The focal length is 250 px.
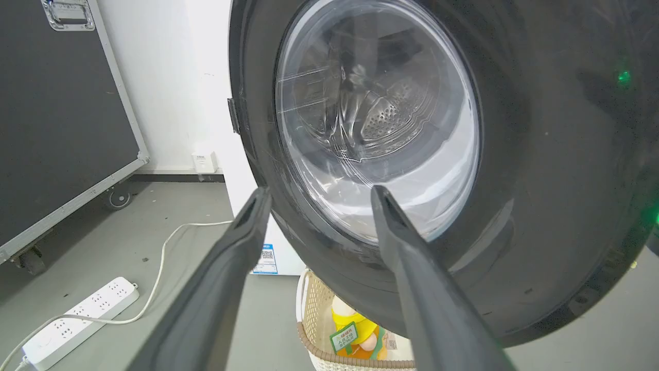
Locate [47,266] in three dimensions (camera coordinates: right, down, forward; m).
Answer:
(-0.913, 0.284, 0.773)

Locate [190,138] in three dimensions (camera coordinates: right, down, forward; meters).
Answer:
(-0.599, -0.182, 1.101)

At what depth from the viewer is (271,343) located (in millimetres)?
549

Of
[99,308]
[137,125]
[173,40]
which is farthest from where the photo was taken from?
[137,125]

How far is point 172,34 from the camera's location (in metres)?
0.893

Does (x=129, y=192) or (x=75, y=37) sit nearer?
(x=75, y=37)

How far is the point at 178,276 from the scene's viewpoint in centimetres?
72.1

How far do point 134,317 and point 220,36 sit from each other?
69.4 cm

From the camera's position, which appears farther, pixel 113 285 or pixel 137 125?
pixel 137 125

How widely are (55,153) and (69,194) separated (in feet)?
0.453

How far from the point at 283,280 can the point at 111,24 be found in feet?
3.637

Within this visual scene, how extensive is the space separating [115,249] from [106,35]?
0.782m

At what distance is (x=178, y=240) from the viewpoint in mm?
860

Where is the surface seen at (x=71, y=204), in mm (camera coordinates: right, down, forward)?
(-836, 81, 793)

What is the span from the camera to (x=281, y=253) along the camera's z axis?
0.630 metres

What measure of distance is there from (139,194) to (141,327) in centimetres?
74.7

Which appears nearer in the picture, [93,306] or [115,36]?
[93,306]

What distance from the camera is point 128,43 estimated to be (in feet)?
3.006

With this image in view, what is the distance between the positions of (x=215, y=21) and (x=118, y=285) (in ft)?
2.386

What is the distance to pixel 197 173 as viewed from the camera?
1.183 m

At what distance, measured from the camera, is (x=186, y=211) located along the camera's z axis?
1.012 m

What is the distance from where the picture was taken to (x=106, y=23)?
2.904 ft

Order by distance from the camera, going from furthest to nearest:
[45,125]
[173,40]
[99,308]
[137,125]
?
[137,125] → [173,40] → [45,125] → [99,308]
